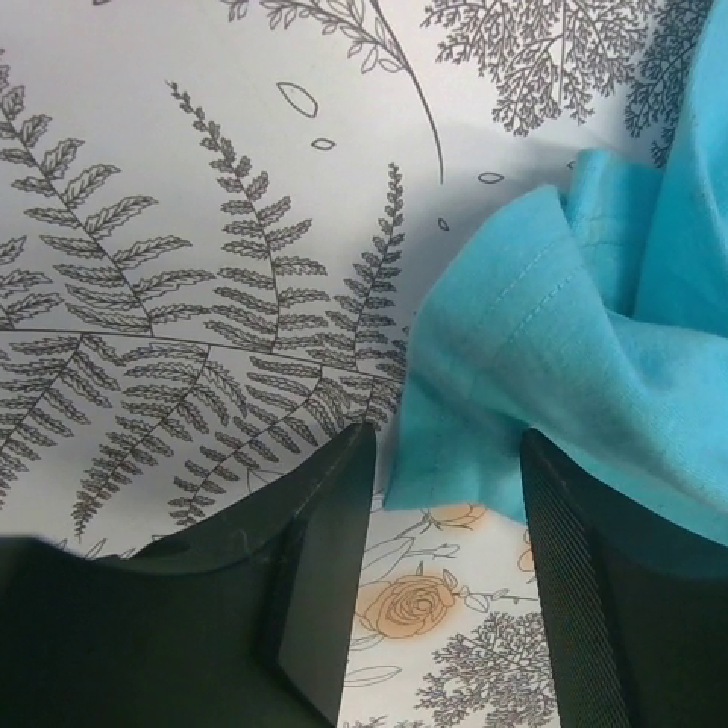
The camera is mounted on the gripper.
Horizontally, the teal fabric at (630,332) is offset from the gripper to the right.
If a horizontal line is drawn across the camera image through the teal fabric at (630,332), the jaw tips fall below it.
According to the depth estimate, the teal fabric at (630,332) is 11.4 cm from the camera.
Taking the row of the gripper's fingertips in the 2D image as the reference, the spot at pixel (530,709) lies below it.
